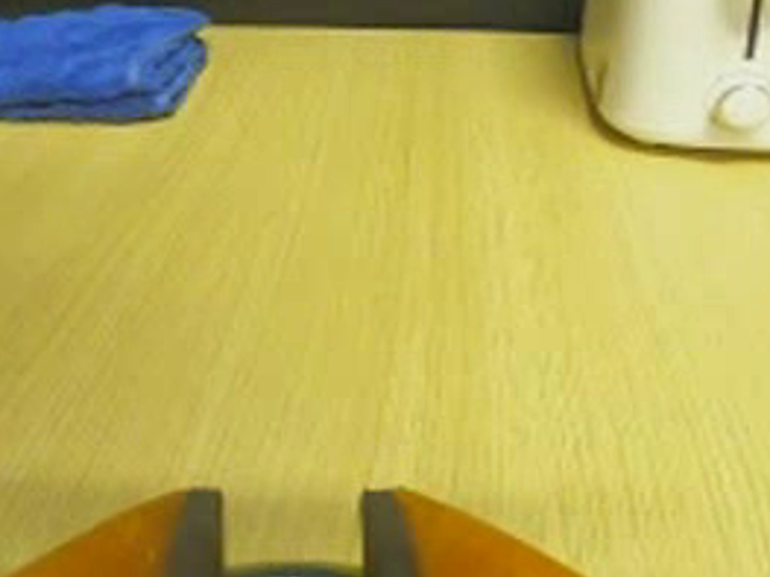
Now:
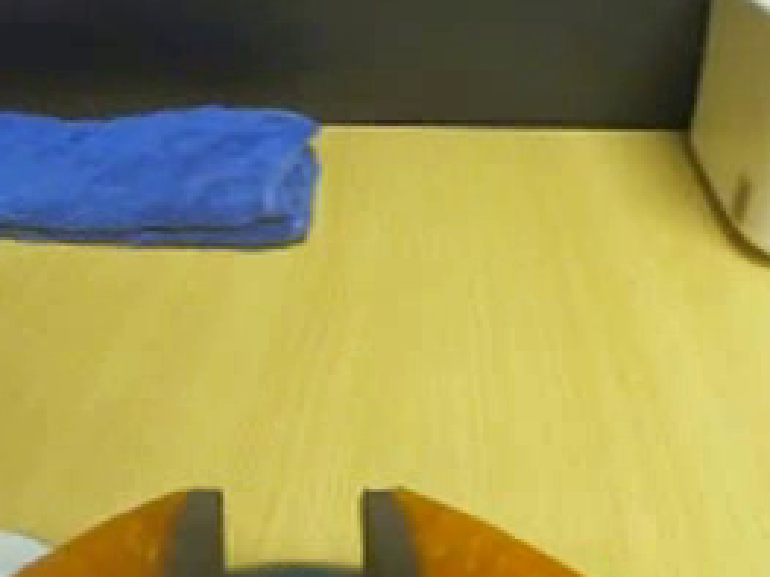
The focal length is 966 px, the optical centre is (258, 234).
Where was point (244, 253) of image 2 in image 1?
[109, 126]
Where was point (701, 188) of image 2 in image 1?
[577, 79]
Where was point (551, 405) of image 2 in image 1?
[359, 249]
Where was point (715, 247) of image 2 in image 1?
[577, 129]
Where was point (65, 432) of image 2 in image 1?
out of view
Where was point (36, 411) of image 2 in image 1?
out of view
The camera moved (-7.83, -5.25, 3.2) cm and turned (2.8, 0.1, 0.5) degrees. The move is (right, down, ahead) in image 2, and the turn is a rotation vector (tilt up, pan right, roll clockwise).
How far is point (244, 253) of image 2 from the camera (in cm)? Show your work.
In image 1: (109, 126)
Lens distortion: too large to triangulate
Depth by eye ≈ 51.8 cm
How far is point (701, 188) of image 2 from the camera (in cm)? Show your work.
In image 1: (577, 79)
Lens distortion: too large to triangulate
Depth by eye ≈ 57.9 cm
